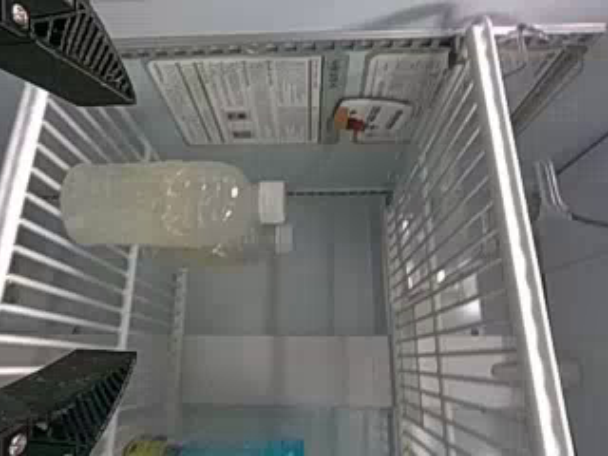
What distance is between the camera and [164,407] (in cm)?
49.1

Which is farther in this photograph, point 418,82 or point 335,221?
point 335,221

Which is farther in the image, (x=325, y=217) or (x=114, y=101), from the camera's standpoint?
(x=325, y=217)

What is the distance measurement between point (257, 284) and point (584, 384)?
395mm

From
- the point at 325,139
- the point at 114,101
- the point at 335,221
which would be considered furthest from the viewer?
the point at 335,221

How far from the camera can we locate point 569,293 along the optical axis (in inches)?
19.17

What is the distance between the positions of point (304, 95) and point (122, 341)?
10.74 inches

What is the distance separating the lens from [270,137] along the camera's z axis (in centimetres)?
43.0

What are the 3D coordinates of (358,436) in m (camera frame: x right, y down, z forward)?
(0.065, 0.253, 0.502)

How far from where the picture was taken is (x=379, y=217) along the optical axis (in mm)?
583

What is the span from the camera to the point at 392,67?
331mm

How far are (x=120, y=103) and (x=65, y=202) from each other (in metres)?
0.140

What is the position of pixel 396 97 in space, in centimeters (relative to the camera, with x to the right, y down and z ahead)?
(8.2, -11.6, 37.0)

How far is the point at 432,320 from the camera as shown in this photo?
0.384m

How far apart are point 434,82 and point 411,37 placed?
6.3cm

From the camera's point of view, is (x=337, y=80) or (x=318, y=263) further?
(x=318, y=263)

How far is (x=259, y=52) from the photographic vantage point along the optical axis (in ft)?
1.024

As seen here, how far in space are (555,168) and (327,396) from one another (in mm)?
392

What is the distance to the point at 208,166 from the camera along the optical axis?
0.281 m

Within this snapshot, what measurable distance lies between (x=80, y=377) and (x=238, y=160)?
0.361 metres

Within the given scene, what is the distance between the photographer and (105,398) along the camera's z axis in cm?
14.3

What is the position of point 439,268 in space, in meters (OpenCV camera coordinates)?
(0.110, 0.033, 0.339)

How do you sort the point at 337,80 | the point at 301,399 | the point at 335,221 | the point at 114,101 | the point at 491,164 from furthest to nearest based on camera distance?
the point at 335,221 > the point at 301,399 > the point at 337,80 > the point at 491,164 > the point at 114,101
